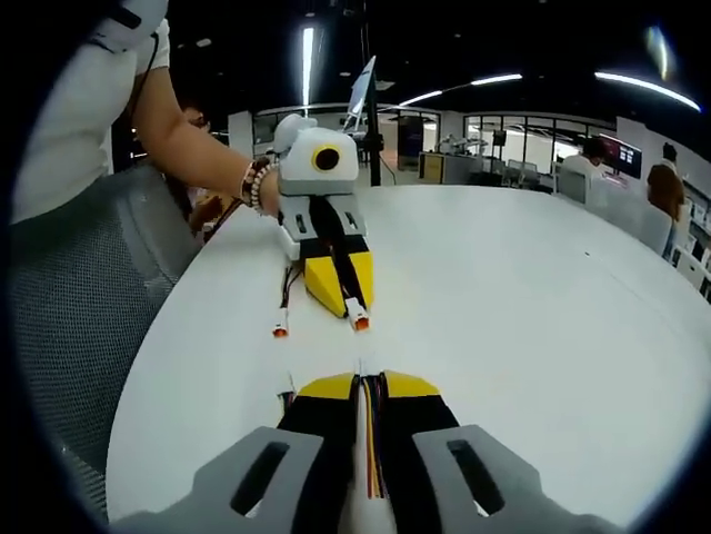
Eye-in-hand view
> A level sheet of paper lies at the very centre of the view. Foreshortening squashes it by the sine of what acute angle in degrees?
~30 degrees.
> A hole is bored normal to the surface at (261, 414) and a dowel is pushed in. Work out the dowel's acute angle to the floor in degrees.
~90 degrees.
